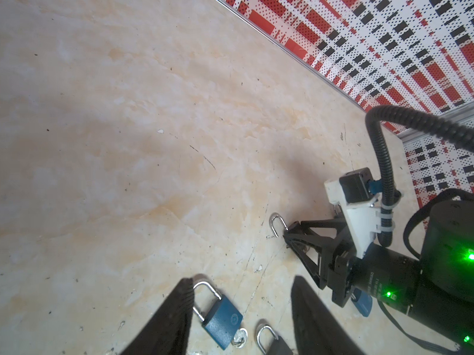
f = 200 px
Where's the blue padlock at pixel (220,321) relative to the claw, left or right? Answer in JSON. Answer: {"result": "left"}
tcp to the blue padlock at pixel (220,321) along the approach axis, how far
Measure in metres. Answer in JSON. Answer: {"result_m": 0.069}
